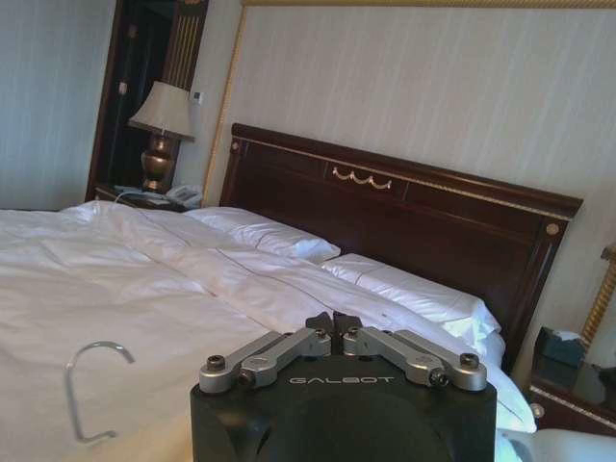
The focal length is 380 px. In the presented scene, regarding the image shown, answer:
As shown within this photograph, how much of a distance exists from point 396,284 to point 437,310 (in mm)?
202

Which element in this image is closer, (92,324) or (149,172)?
(92,324)

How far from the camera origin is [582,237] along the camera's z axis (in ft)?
5.115

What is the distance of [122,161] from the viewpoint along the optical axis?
3.551 metres

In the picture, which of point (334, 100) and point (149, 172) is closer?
point (334, 100)

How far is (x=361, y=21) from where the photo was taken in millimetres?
2060

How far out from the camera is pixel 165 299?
99.4 centimetres

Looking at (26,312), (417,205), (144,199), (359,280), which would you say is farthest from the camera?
(144,199)

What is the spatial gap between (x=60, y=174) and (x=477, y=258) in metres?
3.434

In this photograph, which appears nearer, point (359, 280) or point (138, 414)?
point (138, 414)

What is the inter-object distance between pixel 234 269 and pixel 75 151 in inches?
115.90

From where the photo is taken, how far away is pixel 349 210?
205.3 cm

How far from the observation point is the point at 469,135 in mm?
1782

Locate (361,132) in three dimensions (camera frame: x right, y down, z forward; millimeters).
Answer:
(280, -565, 2064)

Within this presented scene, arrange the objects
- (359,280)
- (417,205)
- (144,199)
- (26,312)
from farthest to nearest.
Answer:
(144,199) > (417,205) > (359,280) > (26,312)

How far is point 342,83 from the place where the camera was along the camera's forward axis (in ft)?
6.972

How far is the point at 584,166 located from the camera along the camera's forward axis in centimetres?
155.3

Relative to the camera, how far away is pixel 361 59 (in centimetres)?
206.1

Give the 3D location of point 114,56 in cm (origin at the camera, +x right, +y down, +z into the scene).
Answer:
(-171.0, -157.0, 328.0)

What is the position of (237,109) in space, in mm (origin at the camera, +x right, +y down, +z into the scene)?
(-486, -848, 2531)

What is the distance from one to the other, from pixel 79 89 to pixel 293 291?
3200 mm

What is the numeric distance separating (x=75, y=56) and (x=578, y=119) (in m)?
3.609

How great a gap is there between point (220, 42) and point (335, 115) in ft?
3.605
